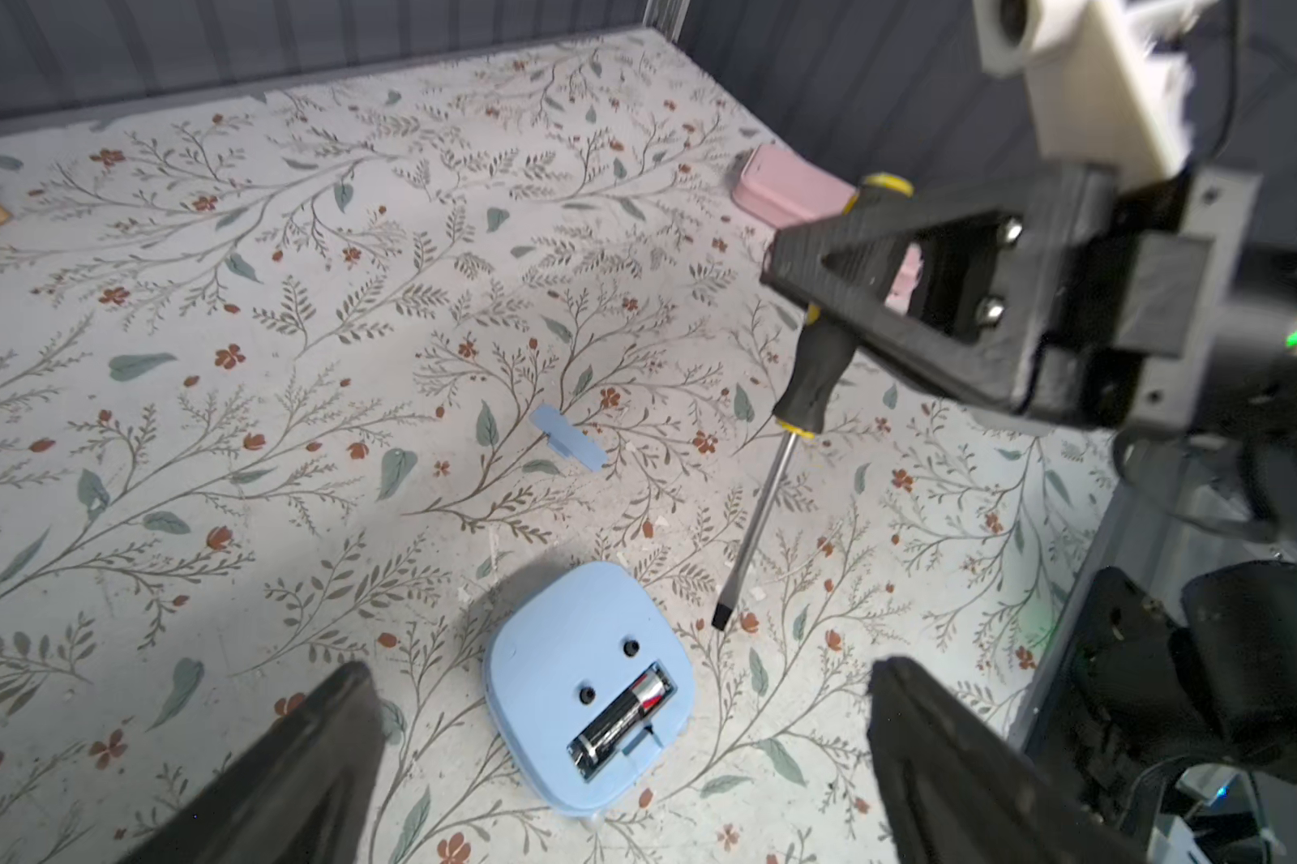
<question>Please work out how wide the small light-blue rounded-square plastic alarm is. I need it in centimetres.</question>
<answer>8.9 cm</answer>
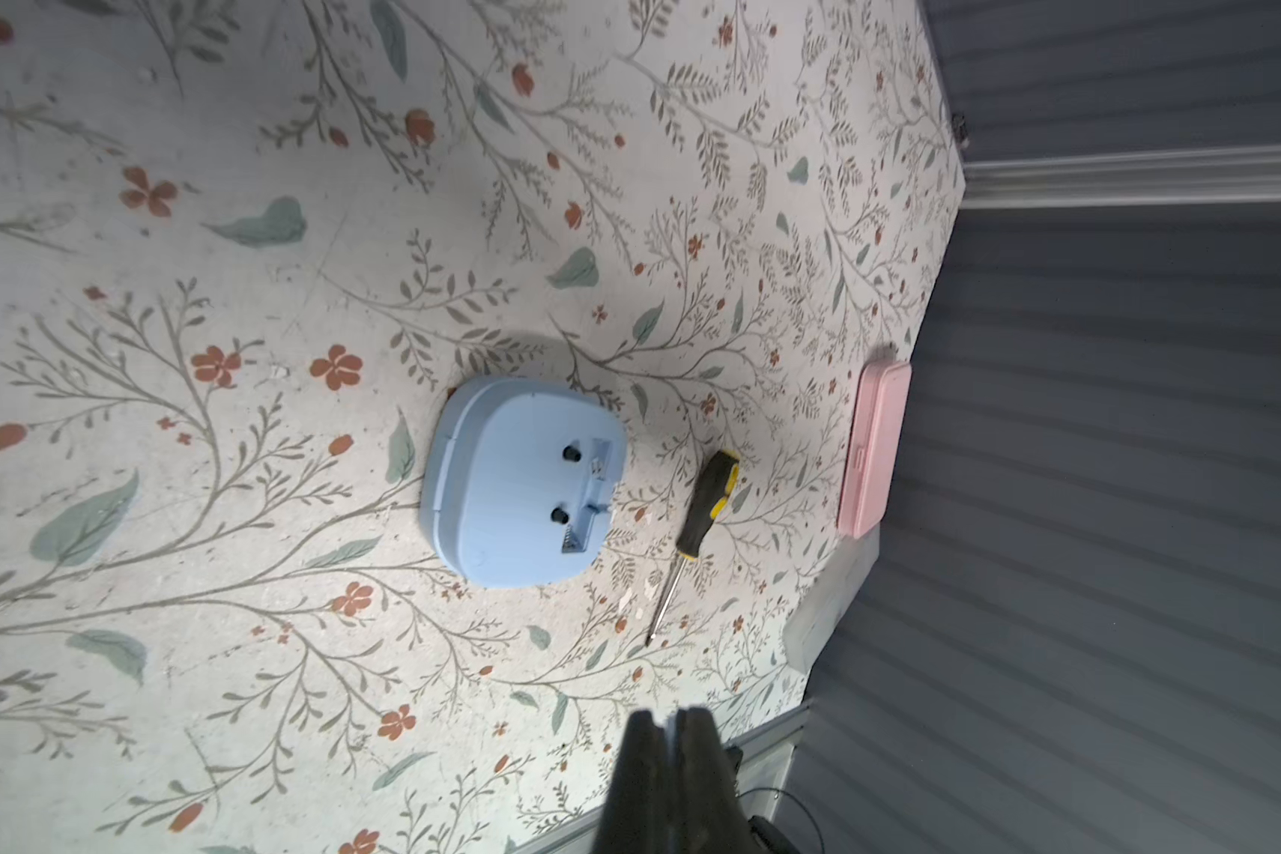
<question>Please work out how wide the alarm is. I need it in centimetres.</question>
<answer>9.1 cm</answer>
